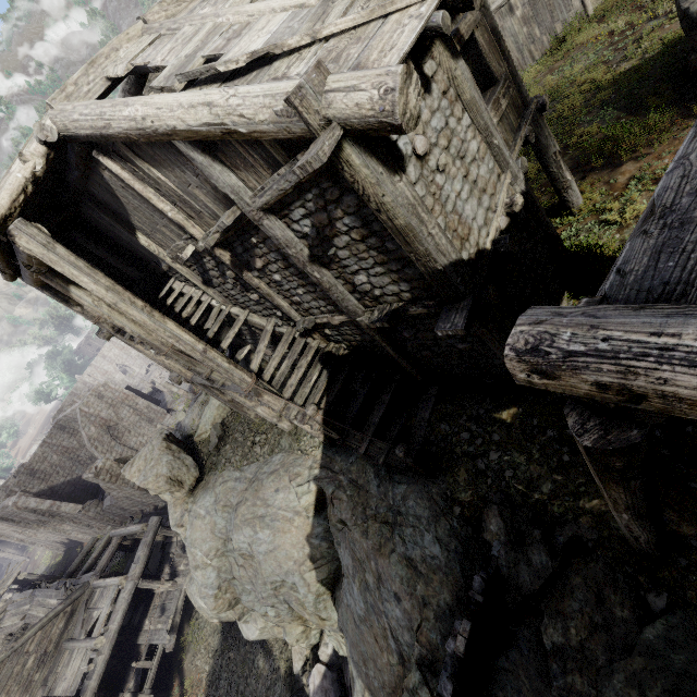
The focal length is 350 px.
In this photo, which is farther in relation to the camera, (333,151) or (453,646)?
(453,646)

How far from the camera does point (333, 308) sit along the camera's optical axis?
24.9ft

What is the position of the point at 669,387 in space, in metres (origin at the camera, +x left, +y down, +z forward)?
(-1.07, 0.13, 1.17)

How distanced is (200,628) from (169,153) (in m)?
21.6

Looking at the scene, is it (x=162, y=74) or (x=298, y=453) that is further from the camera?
(x=298, y=453)

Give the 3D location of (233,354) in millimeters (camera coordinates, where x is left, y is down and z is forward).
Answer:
(4987, 260, 15125)

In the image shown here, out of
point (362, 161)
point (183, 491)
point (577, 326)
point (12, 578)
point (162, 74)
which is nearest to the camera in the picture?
point (577, 326)

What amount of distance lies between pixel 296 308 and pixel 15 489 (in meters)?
41.3

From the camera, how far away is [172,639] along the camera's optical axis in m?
16.4

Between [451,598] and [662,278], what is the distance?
6.60 metres

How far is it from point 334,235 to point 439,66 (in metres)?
2.82

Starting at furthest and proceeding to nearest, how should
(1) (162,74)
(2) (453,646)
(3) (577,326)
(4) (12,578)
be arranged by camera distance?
1. (4) (12,578)
2. (1) (162,74)
3. (2) (453,646)
4. (3) (577,326)

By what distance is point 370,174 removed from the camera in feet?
13.5

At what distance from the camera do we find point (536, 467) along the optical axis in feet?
20.4

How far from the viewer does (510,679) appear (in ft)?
16.4

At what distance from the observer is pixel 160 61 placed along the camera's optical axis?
5922mm

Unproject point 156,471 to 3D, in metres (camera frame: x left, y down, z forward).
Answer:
(7.63, 4.86, 13.83)

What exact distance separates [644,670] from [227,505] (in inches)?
449

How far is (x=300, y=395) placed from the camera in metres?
8.95

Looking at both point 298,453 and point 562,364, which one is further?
point 298,453

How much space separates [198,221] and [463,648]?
8.61 meters

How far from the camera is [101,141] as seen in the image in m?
5.98

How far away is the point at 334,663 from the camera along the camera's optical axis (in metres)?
10.9
